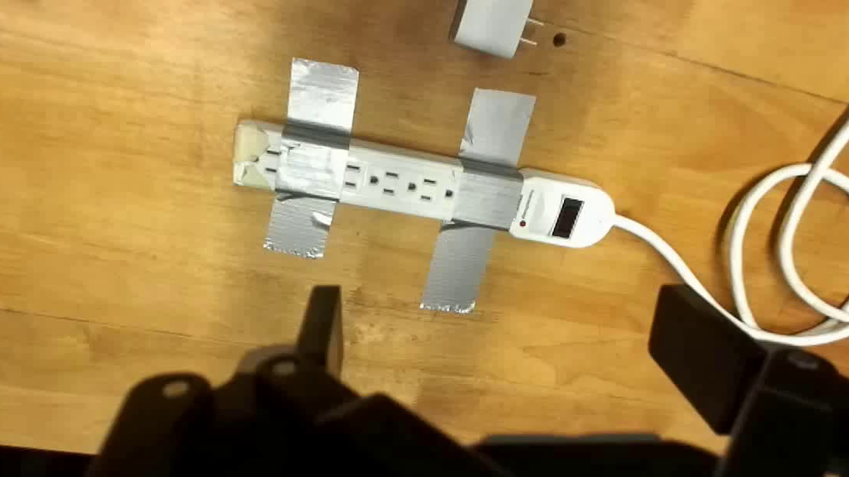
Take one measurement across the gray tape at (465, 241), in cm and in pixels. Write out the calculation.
Physical size ≈ 4.6 cm
Edge pixels: (432, 262), (482, 275)
Size in the image = sqrt((482 - 432)^2 + (275 - 262)^2) = 52 px
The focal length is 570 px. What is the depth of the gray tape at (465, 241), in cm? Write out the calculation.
Depth = focal length * physical size / size in the image = 570 * 4.6 / 52 = 50.4 cm
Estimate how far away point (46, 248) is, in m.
0.450
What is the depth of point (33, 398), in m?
0.516
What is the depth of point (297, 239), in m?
0.462
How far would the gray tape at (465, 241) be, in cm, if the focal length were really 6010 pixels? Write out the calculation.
Depth = focal length * physical size / size in the image = 6010 * 4.6 / 52 = 531.7 cm
